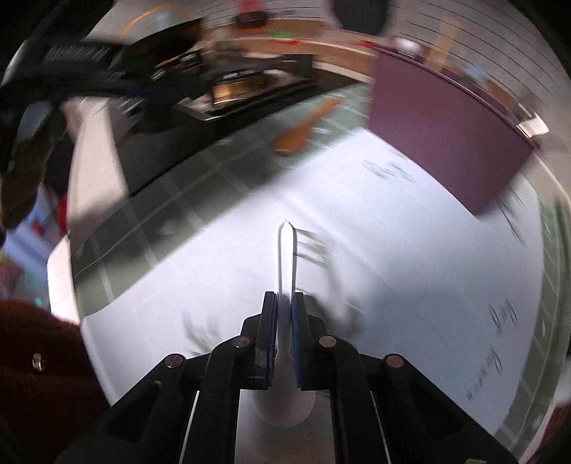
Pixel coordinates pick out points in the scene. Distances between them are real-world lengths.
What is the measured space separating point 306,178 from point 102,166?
0.30m

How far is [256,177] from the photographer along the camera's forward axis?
0.610 feet

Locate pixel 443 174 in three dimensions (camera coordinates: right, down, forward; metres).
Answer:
(0.161, -0.069, 0.172)

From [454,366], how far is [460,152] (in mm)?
179

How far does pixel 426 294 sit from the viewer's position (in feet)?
0.42

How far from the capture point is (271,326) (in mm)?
90

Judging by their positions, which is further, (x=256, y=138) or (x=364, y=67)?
(x=364, y=67)

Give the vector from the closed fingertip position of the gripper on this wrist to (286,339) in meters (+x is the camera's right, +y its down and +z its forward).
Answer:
(0.000, 0.023, -0.003)

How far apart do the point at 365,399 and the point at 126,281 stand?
0.18 m

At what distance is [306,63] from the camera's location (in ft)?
0.89

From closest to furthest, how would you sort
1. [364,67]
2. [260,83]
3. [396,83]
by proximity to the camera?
[396,83], [260,83], [364,67]

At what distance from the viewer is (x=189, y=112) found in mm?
263

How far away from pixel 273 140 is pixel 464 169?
0.20 m

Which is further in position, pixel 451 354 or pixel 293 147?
pixel 293 147

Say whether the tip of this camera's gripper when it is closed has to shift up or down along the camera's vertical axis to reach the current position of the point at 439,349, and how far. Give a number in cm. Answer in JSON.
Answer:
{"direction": "down", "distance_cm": 3.6}

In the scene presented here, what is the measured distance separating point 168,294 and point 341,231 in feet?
0.43

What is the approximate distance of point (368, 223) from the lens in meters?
0.16

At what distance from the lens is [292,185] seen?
0.18 meters

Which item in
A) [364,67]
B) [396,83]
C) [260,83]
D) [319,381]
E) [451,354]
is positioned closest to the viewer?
[319,381]

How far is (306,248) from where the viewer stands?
15.1 cm

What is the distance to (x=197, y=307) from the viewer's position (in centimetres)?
13.2

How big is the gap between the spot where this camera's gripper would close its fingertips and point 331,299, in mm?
29

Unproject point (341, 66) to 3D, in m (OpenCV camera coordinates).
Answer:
(0.130, -0.406, 0.373)

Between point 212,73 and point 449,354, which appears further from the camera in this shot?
point 212,73

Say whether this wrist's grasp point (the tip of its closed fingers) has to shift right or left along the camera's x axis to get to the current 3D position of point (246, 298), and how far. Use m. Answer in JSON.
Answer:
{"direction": "left", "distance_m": 0.025}

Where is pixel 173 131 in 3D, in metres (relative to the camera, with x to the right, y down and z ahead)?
(-0.148, -0.148, 0.239)

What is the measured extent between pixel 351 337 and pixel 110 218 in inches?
9.42
